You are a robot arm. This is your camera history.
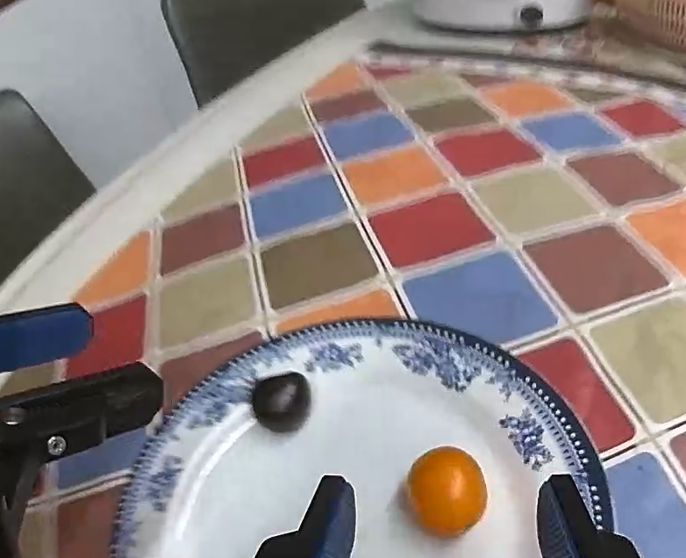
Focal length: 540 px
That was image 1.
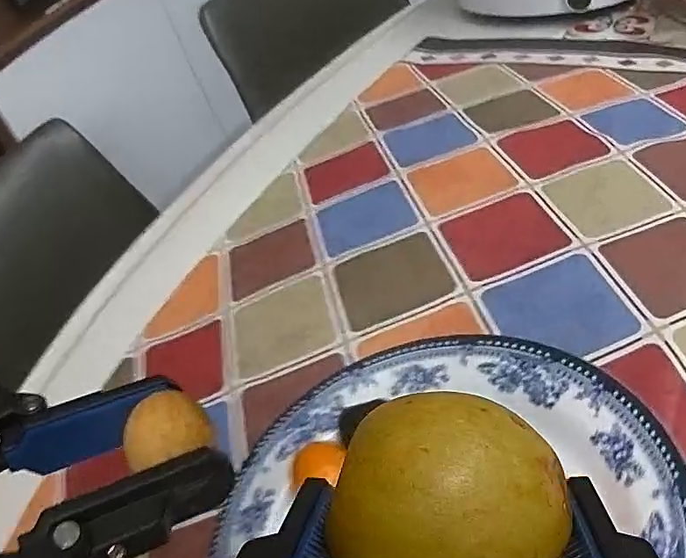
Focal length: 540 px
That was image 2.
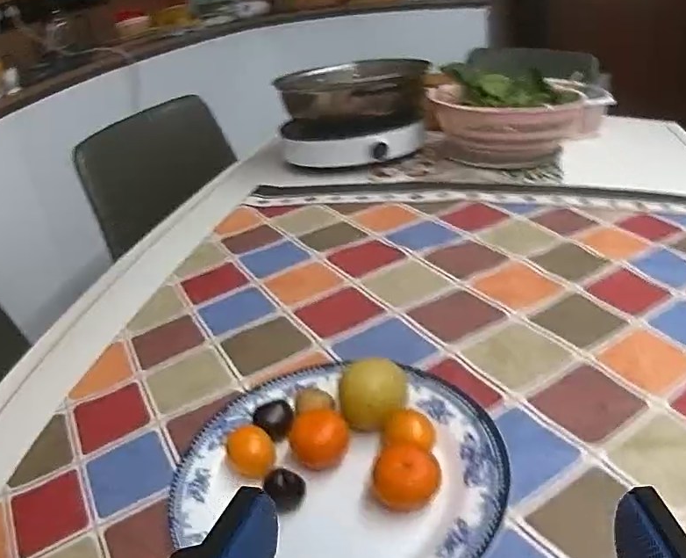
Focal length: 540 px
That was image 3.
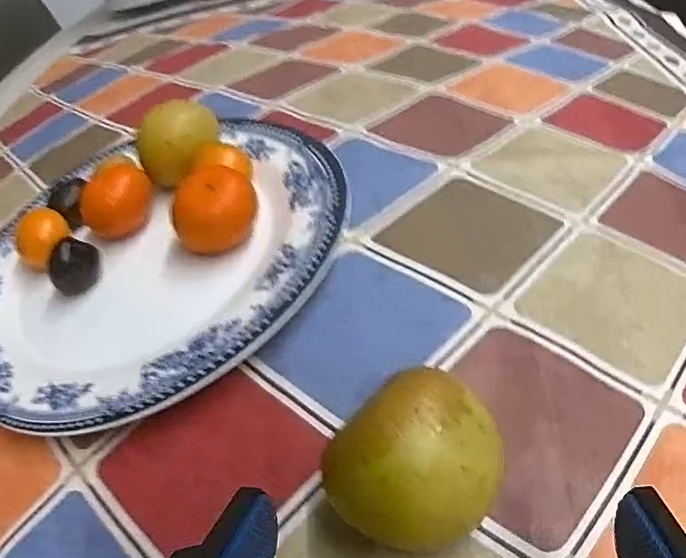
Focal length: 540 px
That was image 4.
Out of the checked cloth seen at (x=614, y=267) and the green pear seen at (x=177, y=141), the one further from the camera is the green pear.
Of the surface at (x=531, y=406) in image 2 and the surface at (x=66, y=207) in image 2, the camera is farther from the surface at (x=66, y=207) in image 2.
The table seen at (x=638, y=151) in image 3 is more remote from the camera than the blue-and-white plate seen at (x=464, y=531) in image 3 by 21.9 in.
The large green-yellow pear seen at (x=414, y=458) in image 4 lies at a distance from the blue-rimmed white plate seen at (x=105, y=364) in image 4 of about 5.7 in.
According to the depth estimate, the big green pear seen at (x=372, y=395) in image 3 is 13.4 in from the camera.
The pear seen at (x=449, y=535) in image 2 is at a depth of 3.4 in.
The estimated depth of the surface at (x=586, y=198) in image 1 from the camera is 13.2 in.
